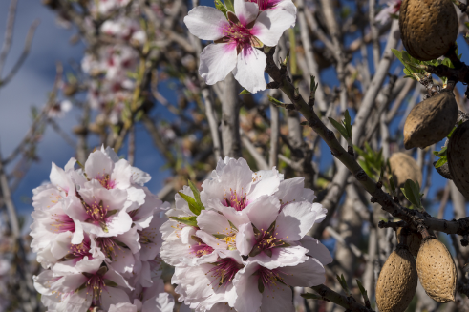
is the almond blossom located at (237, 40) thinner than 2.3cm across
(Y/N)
N.
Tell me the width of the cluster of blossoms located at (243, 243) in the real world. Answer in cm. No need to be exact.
7cm.
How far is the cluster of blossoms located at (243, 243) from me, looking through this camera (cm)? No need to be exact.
24cm.
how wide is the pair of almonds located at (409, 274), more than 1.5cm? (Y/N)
Y.
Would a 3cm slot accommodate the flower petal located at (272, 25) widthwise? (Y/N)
Y.
